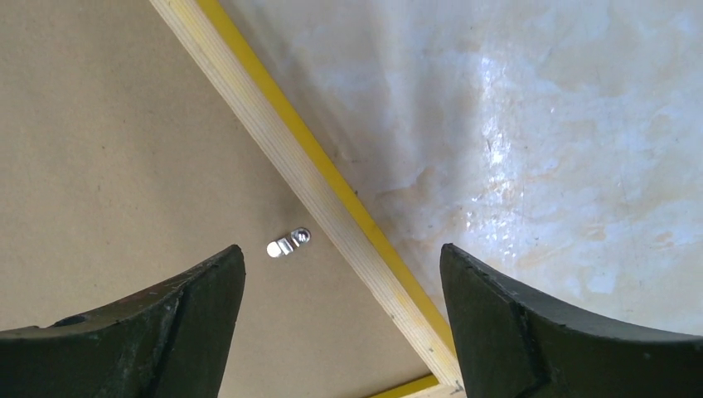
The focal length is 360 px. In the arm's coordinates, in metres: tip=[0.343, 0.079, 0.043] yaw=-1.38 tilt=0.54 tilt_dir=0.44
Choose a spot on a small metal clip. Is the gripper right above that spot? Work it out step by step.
Small metal clip: pixel (284, 245)
Where the gripper would land: (348, 233)
Offset right in the image ≈ -0.033 m
Offset up in the image ≈ -0.011 m
Image right, in the arm's axes = (cos(yaw), sin(yaw)) = (cos(-1.38), sin(-1.38)) = (0.190, -0.982)
Image up, in the arm's axes = (-sin(yaw), cos(yaw)) = (0.982, 0.190)
Move = offset right × image right + offset up × image up = -0.033 × (0.190, -0.982) + (-0.011) × (0.982, 0.190) = (-0.017, 0.030) m
New position = tip + move = (0.343, 0.079) + (-0.017, 0.030) = (0.326, 0.109) m
Distance to move = √((-0.017)² + 0.030²) = 0.034 m
Lined up (within 0.02 m)? 0.034 ≥ 0.02, so no
